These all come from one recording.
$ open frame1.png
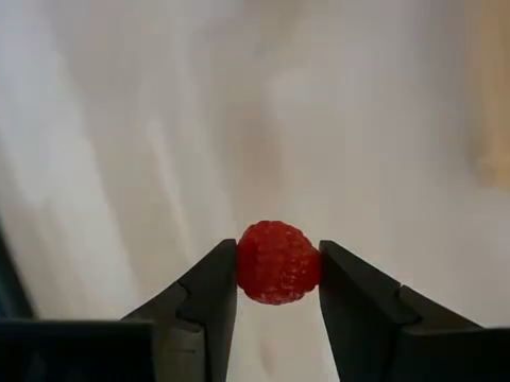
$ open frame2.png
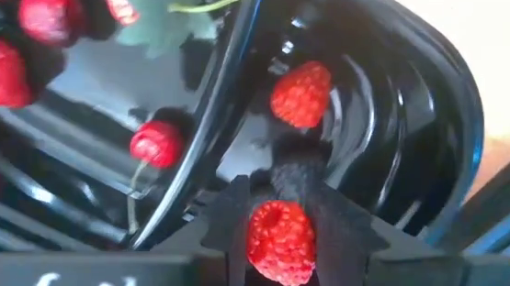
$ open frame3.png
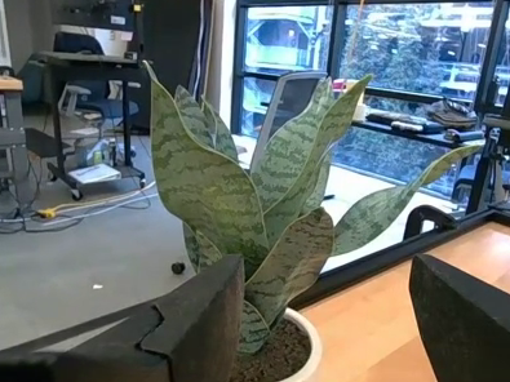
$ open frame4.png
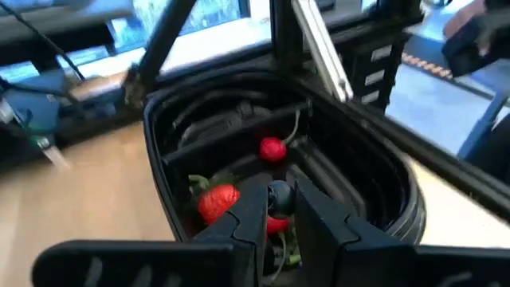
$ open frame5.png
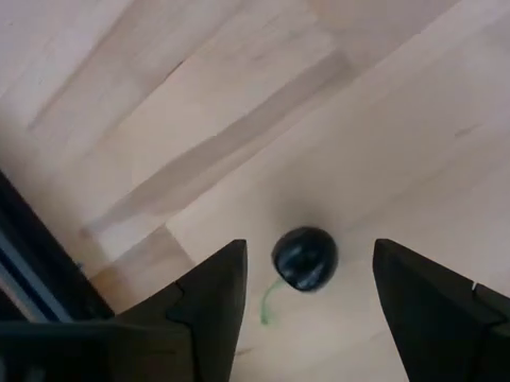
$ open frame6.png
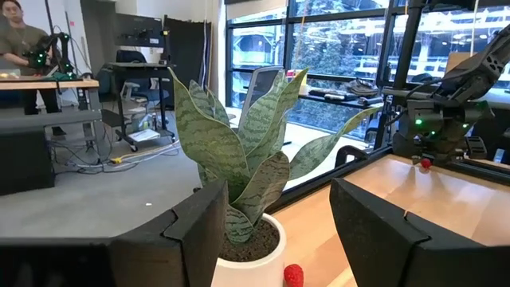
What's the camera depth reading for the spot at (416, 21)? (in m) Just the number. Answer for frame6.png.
1.013
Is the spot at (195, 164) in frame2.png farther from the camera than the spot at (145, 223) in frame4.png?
No
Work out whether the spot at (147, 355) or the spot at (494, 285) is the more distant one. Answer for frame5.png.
spot at (494, 285)
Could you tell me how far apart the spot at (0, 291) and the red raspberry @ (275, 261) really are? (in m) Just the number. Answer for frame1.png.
0.289
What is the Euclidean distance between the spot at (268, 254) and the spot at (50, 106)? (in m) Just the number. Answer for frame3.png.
3.485
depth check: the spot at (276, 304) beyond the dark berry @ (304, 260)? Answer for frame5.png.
Yes
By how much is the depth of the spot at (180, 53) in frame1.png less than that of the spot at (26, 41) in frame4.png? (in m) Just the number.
0.197
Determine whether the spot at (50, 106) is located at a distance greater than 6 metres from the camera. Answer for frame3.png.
No
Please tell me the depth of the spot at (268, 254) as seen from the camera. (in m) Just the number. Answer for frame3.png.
0.212
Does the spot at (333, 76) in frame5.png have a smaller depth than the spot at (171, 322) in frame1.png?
No
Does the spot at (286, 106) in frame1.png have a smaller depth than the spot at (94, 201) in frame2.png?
No
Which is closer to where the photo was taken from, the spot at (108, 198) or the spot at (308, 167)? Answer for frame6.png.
spot at (308, 167)
